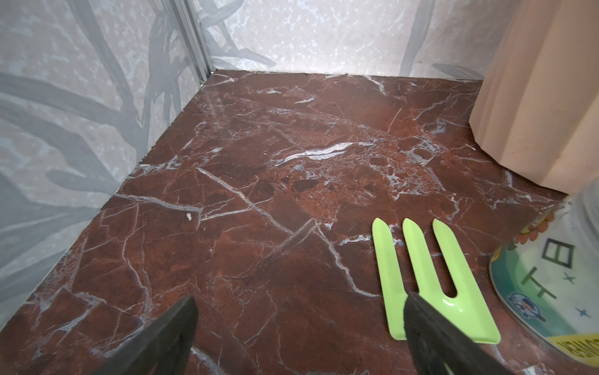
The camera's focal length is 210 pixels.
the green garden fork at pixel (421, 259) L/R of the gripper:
right
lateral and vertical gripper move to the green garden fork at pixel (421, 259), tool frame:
99 mm right and 37 mm down
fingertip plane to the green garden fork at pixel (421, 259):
64 mm
